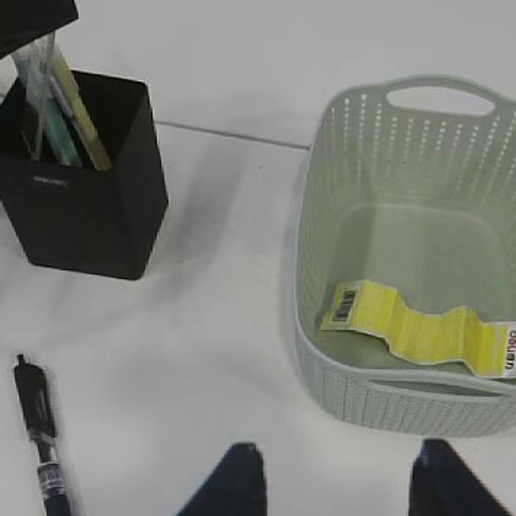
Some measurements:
What forward distance along the tool axis separates the fingertips from the pen holder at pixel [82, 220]? 30.8 cm
What lateral correction lines the TCP up with the pen holder? 14.2 cm left
Whether the yellow waste paper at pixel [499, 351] is to the gripper's right. Reply YES or NO. YES
How far must I translate sideways so my jaws align with the basket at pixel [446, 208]? 8.7 cm right
